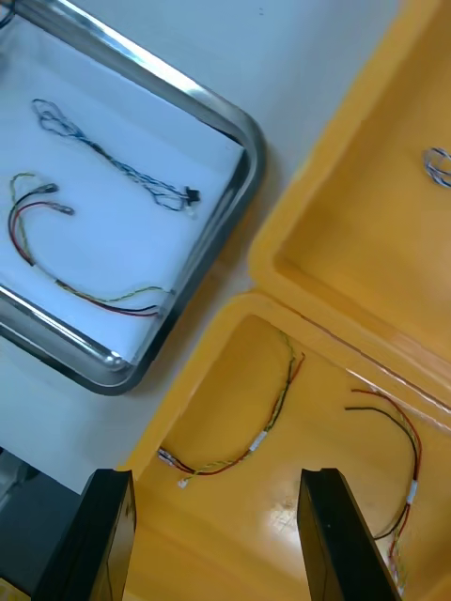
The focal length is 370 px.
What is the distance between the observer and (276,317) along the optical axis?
250mm

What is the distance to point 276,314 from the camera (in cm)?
24.9

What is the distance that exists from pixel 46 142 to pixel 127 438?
28.0cm

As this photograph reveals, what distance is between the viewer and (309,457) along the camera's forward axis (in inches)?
13.41

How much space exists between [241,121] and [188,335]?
17.9 centimetres

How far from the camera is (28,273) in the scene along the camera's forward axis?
0.337 m

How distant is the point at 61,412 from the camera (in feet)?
1.217

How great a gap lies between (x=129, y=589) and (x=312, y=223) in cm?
35.5

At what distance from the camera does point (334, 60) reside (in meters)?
0.267

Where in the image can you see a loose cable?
[259, 438]

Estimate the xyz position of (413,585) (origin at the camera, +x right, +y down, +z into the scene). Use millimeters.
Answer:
(191, 277, 356)

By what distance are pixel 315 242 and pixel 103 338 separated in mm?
205

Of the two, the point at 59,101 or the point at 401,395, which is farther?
the point at 59,101

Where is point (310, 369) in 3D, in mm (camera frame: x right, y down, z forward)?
(81, 60, 322)

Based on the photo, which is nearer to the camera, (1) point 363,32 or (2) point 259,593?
(1) point 363,32

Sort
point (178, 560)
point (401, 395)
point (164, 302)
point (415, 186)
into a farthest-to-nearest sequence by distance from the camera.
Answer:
point (178, 560), point (164, 302), point (415, 186), point (401, 395)

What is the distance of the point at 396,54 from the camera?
0.669ft

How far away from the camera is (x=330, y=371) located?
31.9 centimetres
